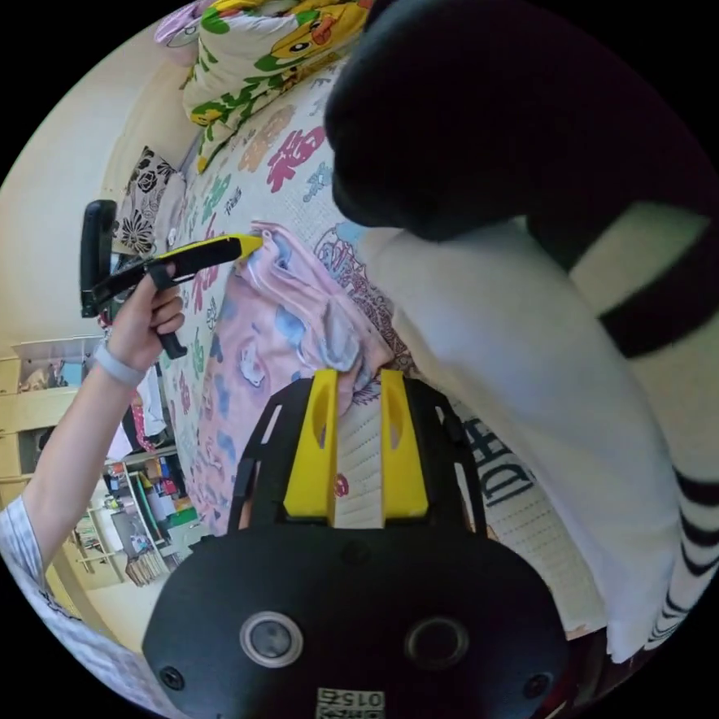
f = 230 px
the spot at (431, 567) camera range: 3.7 cm
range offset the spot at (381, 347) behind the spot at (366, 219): 10.1 cm
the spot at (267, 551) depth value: 4.0 cm
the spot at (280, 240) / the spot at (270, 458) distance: 22.6 cm
